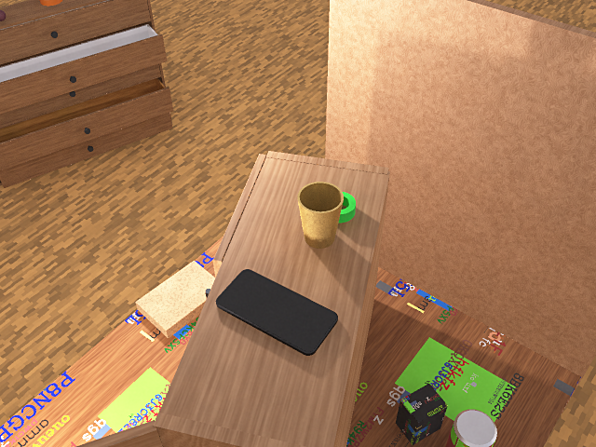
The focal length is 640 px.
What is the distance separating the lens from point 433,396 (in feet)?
3.556

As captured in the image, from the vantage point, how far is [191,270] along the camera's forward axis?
1356 mm

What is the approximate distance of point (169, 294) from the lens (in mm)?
1310

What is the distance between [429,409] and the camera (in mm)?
1067

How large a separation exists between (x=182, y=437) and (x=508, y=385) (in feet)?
2.254

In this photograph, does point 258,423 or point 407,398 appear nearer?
point 258,423

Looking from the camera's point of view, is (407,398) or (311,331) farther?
(407,398)

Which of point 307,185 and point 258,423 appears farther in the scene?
point 307,185

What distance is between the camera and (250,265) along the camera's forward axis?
0.930 metres

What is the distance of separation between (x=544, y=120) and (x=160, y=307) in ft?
2.783

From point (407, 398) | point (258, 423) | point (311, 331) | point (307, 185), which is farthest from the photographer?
point (407, 398)

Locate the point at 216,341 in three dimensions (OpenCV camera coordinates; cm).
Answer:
(-10.8, 15.6, 83.8)

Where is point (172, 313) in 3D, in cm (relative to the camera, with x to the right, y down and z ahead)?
(-25.3, 18.1, 127.7)

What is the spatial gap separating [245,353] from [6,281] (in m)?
2.023

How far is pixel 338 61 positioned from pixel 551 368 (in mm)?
811

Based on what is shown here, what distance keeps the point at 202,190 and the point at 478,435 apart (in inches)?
82.00

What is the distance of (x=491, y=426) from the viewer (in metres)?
1.005

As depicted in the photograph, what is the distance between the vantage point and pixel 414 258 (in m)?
1.747

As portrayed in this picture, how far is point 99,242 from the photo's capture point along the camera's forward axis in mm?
2667

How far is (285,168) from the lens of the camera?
1084 mm

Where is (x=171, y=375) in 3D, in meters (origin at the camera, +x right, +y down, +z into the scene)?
(-0.241, 0.291, 1.208)

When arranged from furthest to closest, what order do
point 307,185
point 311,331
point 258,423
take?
1. point 307,185
2. point 311,331
3. point 258,423

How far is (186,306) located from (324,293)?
48.0 cm
